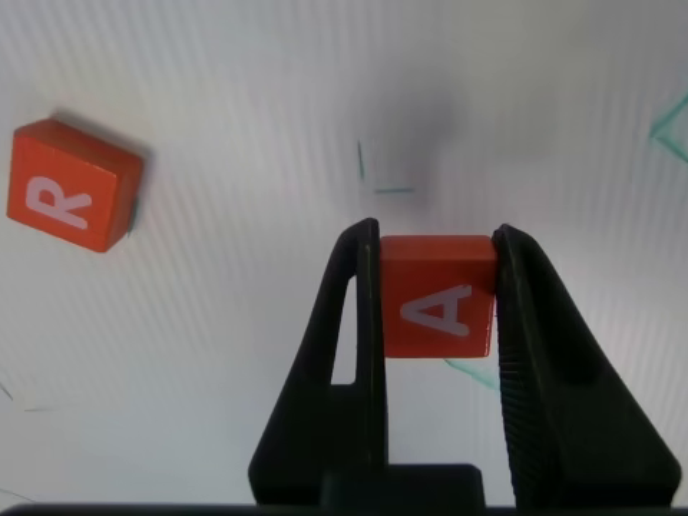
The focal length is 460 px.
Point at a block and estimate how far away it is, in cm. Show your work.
Location: (437, 298)
Edges: (437, 235), (437, 357)
Apparent size = 357 - 235 = 122 px
Actual size ≈ 3.2 cm
Depth = focal length · actual size / apparent size = 460 · 3.2 / 122 = 12.1 cm
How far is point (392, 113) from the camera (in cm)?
13.6
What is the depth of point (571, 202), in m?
0.150
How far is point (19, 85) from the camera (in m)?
0.133
